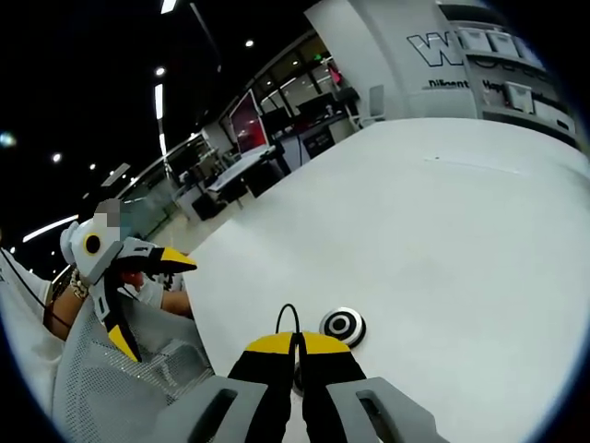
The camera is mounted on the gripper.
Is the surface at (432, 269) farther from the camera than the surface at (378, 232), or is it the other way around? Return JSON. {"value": "surface at (378, 232)"}
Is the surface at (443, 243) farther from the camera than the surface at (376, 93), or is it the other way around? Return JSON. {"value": "surface at (376, 93)"}
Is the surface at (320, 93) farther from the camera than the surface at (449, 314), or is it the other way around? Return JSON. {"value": "surface at (320, 93)"}
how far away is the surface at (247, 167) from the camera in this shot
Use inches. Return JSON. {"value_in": 24.4}
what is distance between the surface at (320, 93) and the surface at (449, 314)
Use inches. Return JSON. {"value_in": 147.5}
